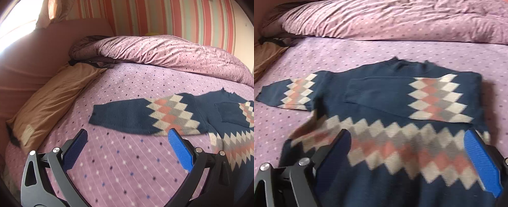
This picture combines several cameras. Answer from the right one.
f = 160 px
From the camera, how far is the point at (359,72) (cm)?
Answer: Approx. 56.3 centimetres.
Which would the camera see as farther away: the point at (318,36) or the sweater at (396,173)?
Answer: The point at (318,36).
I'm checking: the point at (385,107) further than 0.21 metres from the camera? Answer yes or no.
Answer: Yes.
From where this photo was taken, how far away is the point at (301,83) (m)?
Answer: Approx. 0.579 metres.
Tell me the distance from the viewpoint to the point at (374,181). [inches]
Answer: Approx. 11.2 inches.
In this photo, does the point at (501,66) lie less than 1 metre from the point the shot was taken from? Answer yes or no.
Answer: Yes.
